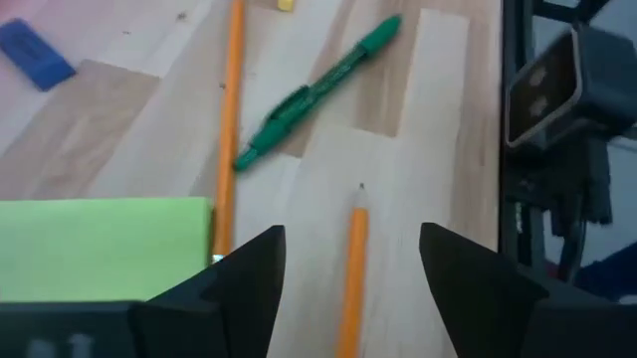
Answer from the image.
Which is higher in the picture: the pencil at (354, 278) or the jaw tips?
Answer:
The jaw tips.
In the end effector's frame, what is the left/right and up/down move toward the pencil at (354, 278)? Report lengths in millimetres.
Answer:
Right: 4 mm, down: 28 mm.
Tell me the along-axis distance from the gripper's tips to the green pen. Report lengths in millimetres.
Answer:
66 mm.
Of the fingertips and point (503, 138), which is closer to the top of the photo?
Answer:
Point (503, 138).
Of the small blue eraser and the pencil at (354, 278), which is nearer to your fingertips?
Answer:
The pencil.
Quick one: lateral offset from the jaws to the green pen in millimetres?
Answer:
Left: 26 mm.
